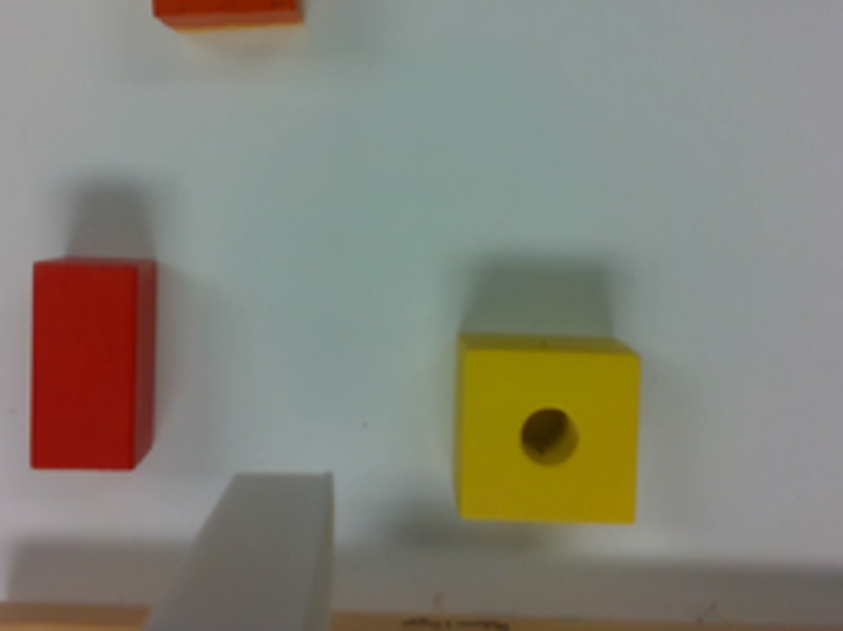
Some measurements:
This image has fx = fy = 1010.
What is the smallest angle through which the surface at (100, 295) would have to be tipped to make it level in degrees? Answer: 4
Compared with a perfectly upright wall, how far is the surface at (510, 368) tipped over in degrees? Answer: 86
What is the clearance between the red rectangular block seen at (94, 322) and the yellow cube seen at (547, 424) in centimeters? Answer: 8.7
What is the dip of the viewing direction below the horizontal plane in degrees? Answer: 84
